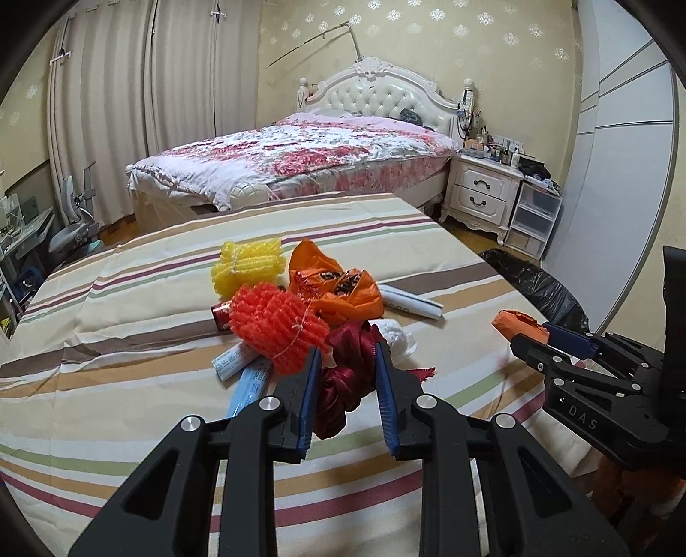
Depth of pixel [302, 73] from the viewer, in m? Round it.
About 2.27 m.
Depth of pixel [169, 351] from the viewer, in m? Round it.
About 0.19 m.
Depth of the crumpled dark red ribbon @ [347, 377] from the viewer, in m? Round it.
About 0.12 m.
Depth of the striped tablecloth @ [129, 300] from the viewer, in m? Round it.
About 0.24 m.
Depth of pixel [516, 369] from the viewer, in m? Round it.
About 0.19 m.
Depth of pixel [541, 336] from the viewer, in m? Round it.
About 0.17 m.
